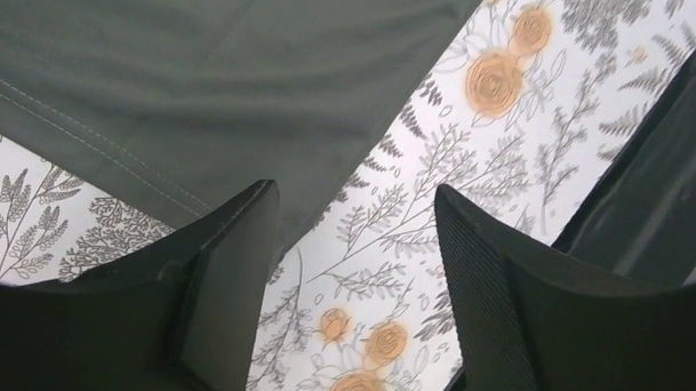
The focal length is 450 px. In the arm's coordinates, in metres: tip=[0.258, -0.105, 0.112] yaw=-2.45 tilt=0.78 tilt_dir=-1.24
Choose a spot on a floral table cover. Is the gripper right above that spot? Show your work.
Floral table cover: at (592, 18)
Spot straight below the gripper: (295, 144)
Gap right in the image ≈ 0.193 m
Gap up in the image ≈ 0.072 m
Image right, in the arm's axes = (cos(yaw), sin(yaw)) = (cos(-2.45), sin(-2.45)) = (-0.770, -0.638)
Image up, in the arm's axes = (-sin(yaw), cos(yaw)) = (0.638, -0.770)
Move = gap right × image right + gap up × image up = 0.193 × (-0.770, -0.638) + 0.072 × (0.638, -0.770) = (-0.103, -0.179) m
Target = tip + move = (0.258, -0.105) + (-0.103, -0.179) = (0.155, -0.284) m
Length of the move = √((-0.103)² + (-0.179)²) = 0.207 m
Lined up (within 0.02 m)? 0.207 ≥ 0.02, so no
